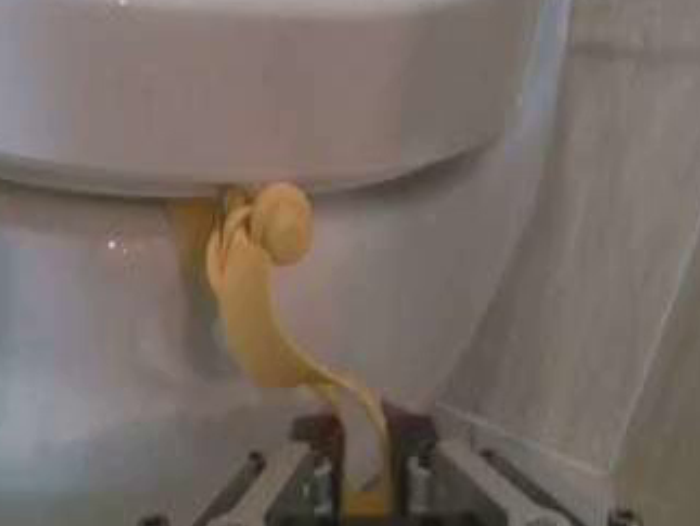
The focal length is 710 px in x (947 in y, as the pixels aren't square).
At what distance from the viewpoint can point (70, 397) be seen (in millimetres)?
196

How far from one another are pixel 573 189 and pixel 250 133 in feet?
2.37

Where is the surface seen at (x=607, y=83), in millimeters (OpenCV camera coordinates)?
(301, -158, 808)

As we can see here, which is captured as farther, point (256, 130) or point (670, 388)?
point (670, 388)

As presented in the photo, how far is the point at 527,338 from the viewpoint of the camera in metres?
0.90

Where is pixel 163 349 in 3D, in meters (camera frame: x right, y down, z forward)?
(-0.053, 0.018, 0.200)

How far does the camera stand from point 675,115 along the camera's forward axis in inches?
31.56

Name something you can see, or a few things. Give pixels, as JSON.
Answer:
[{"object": "yellow strap", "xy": [267, 323]}]

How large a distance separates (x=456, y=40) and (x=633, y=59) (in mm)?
653

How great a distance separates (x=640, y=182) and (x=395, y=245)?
670 mm

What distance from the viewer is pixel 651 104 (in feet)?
2.64

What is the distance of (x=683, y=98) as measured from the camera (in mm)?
795

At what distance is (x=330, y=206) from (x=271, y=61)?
4.9cm

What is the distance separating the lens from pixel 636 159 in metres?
0.82

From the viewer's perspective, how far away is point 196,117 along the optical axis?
0.18 metres

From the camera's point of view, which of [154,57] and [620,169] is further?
[620,169]

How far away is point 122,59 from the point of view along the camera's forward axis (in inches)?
6.50

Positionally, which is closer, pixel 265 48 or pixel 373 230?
pixel 265 48
